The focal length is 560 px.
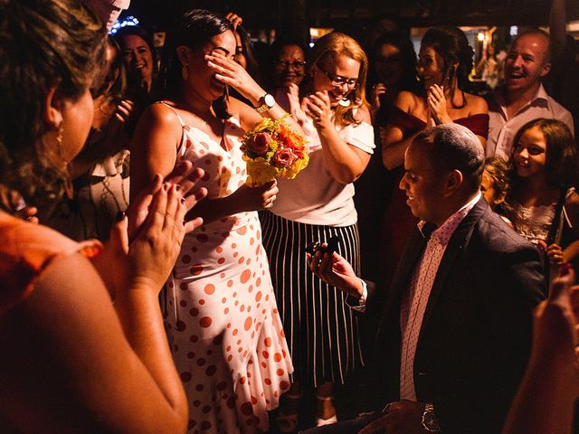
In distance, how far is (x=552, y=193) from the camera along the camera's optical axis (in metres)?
3.18

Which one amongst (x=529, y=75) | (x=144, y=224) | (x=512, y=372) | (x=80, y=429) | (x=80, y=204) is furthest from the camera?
(x=529, y=75)

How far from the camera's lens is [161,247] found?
1.29 meters

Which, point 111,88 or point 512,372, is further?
point 111,88

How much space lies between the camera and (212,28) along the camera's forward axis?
2389mm

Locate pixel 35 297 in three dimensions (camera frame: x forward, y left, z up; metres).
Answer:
(0.86, 0.39, -0.12)

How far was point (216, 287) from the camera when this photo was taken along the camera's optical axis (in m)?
2.43

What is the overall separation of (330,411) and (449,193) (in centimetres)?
167

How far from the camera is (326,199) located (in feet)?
10.0

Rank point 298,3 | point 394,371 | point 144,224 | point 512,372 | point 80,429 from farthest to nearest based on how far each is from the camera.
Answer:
point 298,3, point 394,371, point 512,372, point 144,224, point 80,429

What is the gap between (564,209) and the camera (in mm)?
3139

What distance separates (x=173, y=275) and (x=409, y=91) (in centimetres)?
211

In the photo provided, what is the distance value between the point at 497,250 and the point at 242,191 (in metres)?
1.04

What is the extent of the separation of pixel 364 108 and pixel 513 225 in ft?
3.52

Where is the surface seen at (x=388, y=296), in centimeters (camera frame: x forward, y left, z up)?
(227, -40, -32)

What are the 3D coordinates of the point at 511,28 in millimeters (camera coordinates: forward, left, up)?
(10445, -4115, 3495)

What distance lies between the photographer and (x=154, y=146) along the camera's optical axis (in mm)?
2199

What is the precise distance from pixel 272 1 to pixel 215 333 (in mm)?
5445

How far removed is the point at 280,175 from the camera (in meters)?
2.50

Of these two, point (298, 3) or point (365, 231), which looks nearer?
point (365, 231)

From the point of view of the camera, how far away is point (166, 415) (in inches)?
41.7

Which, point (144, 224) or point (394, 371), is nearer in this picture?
point (144, 224)

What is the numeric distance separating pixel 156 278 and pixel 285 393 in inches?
82.9
